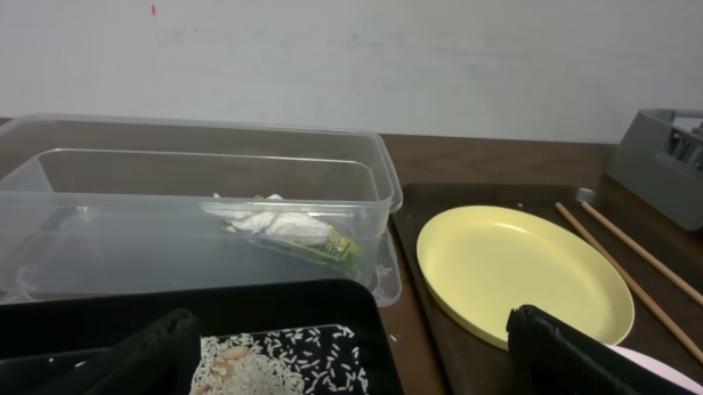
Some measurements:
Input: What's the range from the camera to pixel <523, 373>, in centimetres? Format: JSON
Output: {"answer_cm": 8.4}
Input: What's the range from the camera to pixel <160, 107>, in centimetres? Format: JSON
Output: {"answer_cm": 55.4}
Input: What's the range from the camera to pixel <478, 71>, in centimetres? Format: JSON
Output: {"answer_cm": 57.3}
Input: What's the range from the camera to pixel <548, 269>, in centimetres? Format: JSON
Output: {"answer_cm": 35.5}
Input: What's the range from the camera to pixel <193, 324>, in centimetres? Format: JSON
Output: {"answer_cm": 9.7}
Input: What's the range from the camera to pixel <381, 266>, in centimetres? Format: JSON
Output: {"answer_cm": 34.0}
